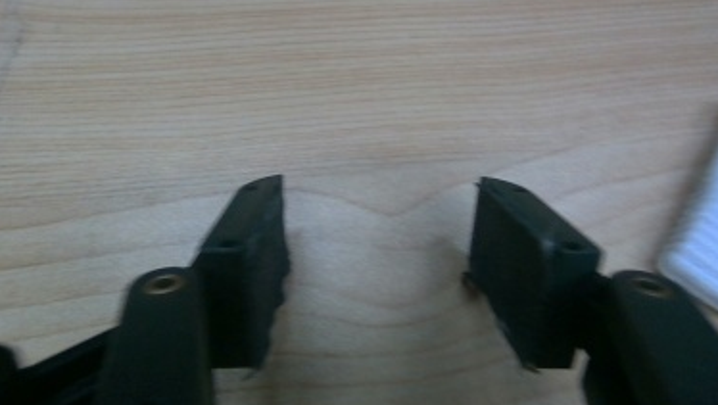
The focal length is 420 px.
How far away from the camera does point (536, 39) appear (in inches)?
5.82

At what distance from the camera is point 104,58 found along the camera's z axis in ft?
0.449

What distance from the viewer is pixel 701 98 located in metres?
0.138

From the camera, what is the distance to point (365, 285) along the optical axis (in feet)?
0.346

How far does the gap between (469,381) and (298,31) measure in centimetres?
12.2

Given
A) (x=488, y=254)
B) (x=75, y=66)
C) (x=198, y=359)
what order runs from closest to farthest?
(x=198, y=359), (x=488, y=254), (x=75, y=66)

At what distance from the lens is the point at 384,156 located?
0.123 meters

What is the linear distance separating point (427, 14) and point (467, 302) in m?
0.104

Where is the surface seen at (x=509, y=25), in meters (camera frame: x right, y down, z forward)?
(0.054, -0.063, 0.150)

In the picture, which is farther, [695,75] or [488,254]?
[695,75]

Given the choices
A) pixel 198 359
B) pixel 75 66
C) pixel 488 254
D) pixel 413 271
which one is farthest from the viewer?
pixel 75 66

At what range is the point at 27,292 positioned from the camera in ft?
0.331

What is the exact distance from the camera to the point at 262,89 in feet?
0.436

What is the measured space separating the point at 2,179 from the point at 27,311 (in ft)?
0.140

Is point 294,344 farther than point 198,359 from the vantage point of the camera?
Yes

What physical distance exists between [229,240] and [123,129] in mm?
81

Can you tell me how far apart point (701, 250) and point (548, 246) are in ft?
0.233

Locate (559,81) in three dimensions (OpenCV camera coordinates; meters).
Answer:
(0.066, -0.040, 0.139)

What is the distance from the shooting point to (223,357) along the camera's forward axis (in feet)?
0.230

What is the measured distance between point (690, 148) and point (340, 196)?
0.352 ft

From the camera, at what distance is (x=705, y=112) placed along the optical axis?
13.6 cm

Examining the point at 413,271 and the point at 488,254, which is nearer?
the point at 488,254

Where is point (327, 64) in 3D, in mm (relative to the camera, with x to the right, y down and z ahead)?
(-11, -46, 138)
